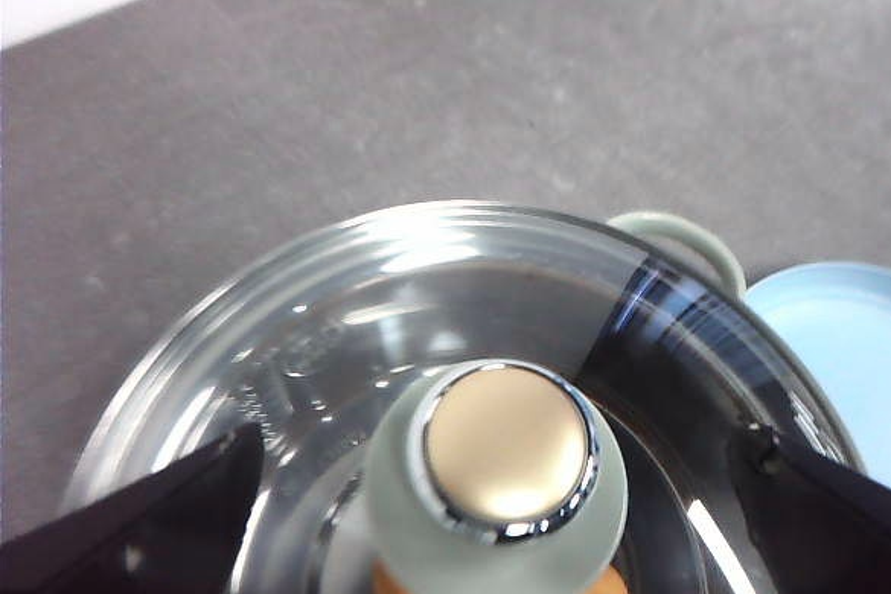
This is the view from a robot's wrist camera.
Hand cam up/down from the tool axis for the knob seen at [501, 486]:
down
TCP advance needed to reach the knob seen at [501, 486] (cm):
2.2
